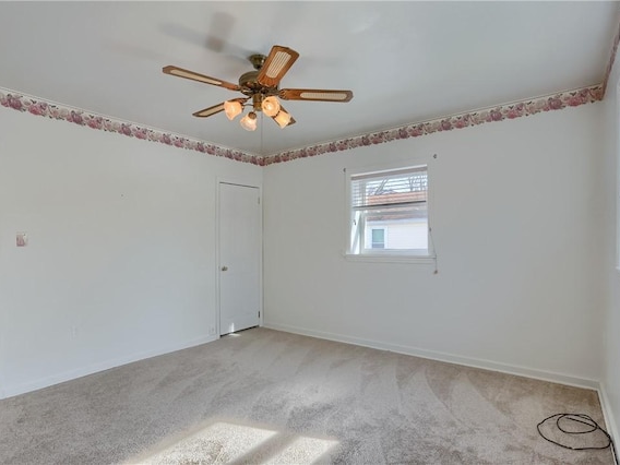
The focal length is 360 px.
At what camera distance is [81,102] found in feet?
10.2

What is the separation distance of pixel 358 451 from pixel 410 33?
251 centimetres

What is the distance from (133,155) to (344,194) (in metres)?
2.39

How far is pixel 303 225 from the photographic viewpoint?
4710 millimetres

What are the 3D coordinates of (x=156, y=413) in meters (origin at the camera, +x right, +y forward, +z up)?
(-1.10, 2.54, -1.30)

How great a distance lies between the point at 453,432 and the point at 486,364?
51.7 inches

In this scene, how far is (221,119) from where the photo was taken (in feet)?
11.9

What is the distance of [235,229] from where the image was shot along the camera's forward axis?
474 centimetres

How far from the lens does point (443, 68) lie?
2605mm

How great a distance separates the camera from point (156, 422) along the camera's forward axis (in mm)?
2406

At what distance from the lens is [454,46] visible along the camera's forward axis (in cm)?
231

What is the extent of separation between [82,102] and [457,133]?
353 cm

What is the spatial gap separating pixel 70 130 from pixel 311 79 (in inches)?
90.6

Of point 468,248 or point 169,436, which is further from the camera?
point 468,248

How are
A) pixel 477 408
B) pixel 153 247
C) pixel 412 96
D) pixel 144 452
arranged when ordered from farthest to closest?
pixel 153 247
pixel 412 96
pixel 477 408
pixel 144 452

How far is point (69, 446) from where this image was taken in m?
2.13

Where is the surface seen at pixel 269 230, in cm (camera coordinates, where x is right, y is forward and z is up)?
(-59, 508, 2)

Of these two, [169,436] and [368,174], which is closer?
[169,436]

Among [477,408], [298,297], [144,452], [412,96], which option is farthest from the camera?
[298,297]

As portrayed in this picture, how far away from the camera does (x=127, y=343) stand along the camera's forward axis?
3602 millimetres

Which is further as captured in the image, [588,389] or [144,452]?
[588,389]

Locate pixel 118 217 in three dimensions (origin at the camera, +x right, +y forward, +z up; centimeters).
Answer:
(-195, 358, 15)

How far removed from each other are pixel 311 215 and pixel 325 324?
1405 millimetres
